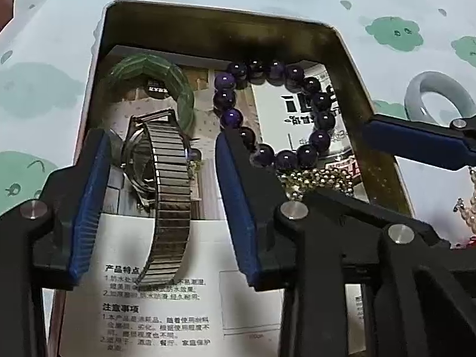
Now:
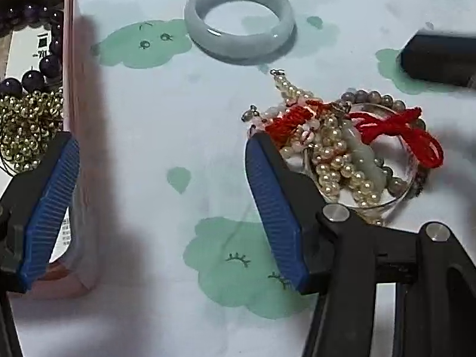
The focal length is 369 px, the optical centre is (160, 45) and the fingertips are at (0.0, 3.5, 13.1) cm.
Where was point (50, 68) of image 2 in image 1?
[321, 144]
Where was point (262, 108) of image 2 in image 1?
[466, 202]
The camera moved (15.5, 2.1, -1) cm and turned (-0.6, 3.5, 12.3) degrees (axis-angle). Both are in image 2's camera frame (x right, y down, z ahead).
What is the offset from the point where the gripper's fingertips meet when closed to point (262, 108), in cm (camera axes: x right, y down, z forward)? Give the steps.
Match in image 1: (466, 202)
Lens distortion: too large to triangulate
Estimated depth ≈ 19.2 cm
Right of the camera ≈ 5.5 cm
Down from the camera ≈ 3.4 cm
Offset = (right, down, depth) - fingertips = (5.5, 3.4, 19.2) - (0.0, 3.5, 13.1) = (5.5, -0.1, 6.1) cm
Is that point where the fingertips would close? no
